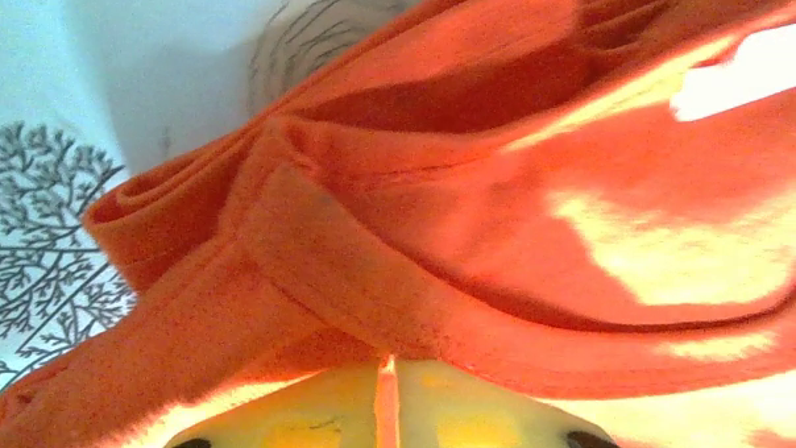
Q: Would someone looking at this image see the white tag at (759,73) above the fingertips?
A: yes
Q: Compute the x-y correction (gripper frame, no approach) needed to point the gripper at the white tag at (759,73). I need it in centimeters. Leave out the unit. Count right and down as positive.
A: [6.9, -5.1]
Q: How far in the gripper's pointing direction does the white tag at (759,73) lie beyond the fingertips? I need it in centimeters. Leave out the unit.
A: 2.6
